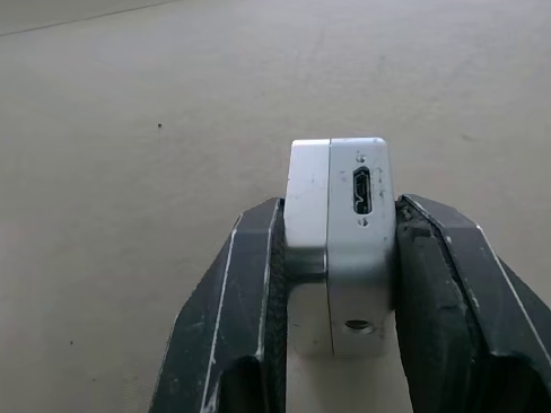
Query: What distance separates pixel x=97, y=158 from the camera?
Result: 169mm.
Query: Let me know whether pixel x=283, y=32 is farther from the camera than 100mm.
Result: Yep.
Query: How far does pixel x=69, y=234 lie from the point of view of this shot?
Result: 143mm.
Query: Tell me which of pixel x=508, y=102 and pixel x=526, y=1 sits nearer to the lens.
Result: Pixel x=508, y=102.
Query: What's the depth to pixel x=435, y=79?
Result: 183mm.
